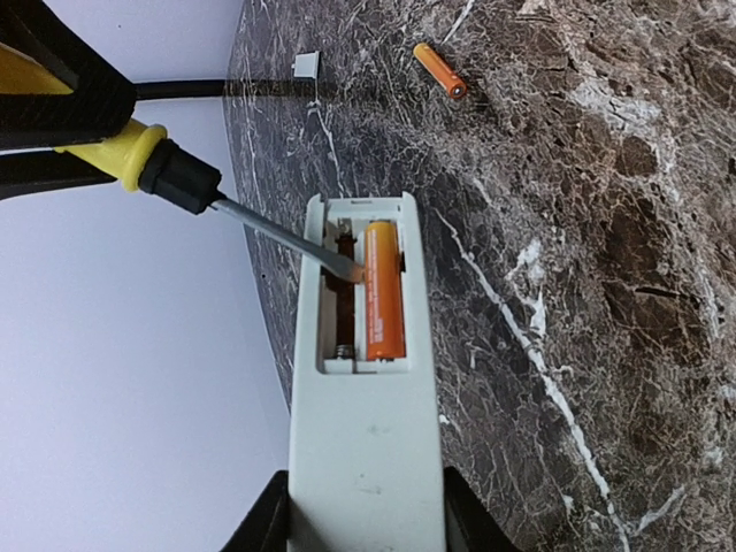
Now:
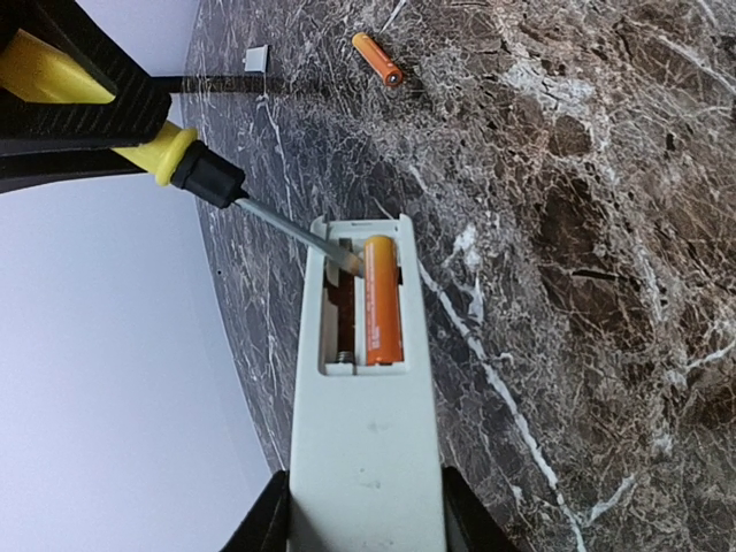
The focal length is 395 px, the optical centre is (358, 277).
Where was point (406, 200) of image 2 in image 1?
[469, 212]
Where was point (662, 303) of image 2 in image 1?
[720, 320]
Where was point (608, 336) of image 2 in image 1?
[668, 351]
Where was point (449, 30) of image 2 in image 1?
[514, 45]
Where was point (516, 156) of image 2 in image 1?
[583, 174]
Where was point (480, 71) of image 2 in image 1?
[546, 88]
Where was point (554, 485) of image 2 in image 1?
[606, 495]
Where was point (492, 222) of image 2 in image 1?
[558, 237]
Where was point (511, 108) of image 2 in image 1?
[578, 126]
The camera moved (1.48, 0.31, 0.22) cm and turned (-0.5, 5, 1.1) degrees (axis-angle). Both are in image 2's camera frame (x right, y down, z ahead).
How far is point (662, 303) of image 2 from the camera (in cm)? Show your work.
In image 1: (720, 320)
Lens distortion: too large to triangulate
Estimated depth ≈ 10.1 cm
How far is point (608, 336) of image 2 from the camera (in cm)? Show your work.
In image 1: (668, 351)
Lens distortion: too large to triangulate
Estimated depth ≈ 11.9 cm
